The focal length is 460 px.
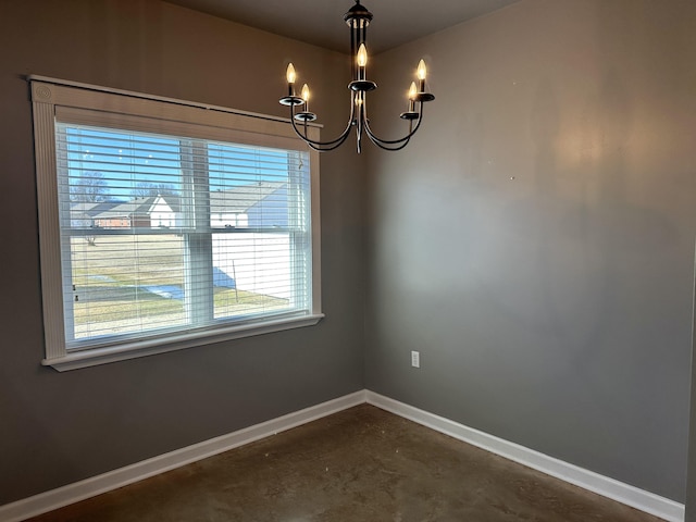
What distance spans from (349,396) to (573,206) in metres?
2.12

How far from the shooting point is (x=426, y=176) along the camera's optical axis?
10.3 feet

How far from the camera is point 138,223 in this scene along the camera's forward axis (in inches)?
100

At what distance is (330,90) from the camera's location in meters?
3.32

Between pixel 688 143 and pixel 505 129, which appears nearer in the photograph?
pixel 688 143

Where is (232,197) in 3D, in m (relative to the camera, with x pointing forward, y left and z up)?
(2.91, 0.73, 0.40)

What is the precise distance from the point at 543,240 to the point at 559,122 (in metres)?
0.64

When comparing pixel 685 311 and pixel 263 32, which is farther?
pixel 263 32

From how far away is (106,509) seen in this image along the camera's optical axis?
7.56ft

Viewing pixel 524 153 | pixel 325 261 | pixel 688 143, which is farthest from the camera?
pixel 325 261

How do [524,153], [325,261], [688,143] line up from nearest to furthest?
[688,143] → [524,153] → [325,261]

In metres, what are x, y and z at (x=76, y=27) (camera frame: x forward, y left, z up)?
(2.28, 1.33, 1.15)

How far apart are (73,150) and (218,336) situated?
1.29m

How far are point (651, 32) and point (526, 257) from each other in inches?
47.7

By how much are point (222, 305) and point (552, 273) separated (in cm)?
196

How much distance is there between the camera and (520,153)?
104 inches

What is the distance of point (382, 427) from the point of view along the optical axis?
10.6 feet

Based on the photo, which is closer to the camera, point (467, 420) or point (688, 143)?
point (688, 143)

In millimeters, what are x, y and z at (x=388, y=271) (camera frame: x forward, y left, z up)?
(3469, -304, -77)

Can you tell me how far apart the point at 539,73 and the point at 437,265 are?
1.29 metres

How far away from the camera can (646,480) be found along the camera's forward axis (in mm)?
2279

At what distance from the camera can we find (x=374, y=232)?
3547mm

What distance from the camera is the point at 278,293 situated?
3209 mm
